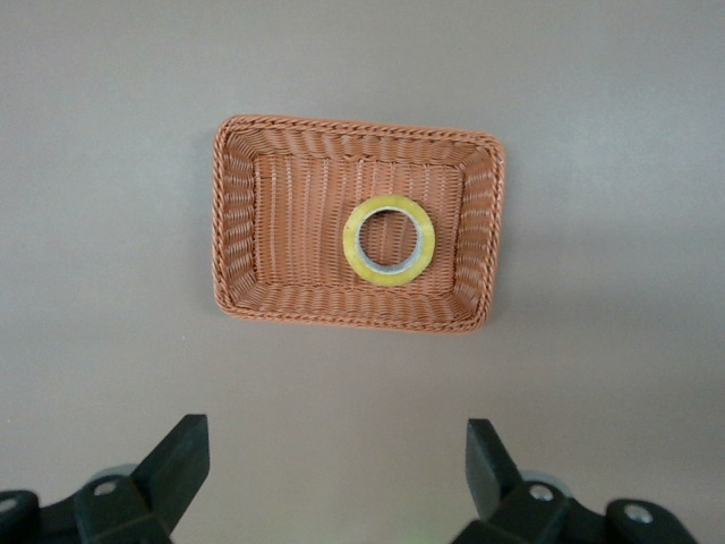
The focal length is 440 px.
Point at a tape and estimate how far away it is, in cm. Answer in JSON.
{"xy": [397, 274], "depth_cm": 55.1}
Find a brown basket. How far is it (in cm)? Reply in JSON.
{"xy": [292, 176], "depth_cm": 57.7}
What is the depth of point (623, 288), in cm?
60.5
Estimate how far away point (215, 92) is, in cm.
56.0
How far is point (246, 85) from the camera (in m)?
0.559
